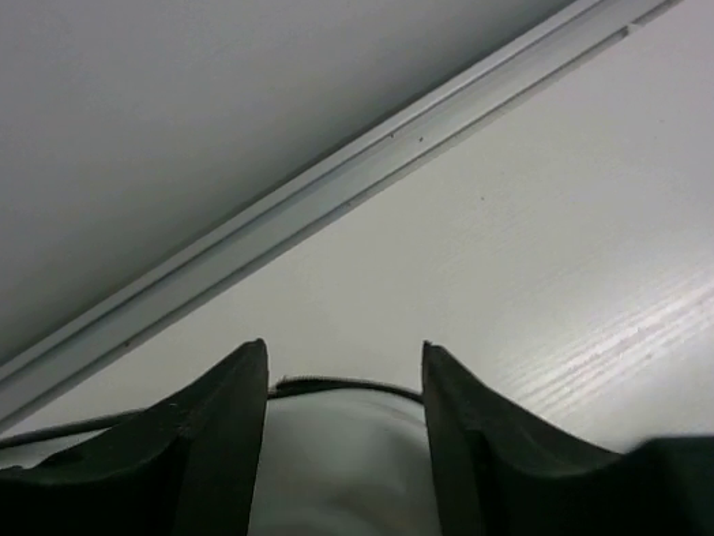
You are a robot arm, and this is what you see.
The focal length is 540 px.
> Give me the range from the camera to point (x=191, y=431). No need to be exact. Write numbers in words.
Three inches.
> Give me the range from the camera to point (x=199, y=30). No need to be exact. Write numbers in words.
Twelve inches.
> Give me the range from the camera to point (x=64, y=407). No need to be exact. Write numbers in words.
Sixteen inches.
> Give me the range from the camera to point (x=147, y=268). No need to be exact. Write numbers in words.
Eighteen inches.
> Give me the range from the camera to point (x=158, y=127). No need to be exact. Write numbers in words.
Thirteen inches.
